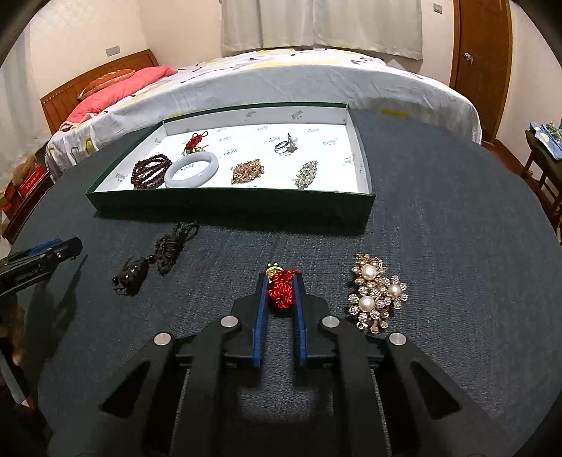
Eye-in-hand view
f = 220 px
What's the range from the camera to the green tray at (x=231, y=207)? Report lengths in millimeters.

168

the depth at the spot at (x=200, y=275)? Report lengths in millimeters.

150

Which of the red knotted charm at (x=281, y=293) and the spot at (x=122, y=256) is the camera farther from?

spot at (x=122, y=256)

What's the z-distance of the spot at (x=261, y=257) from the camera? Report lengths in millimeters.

156

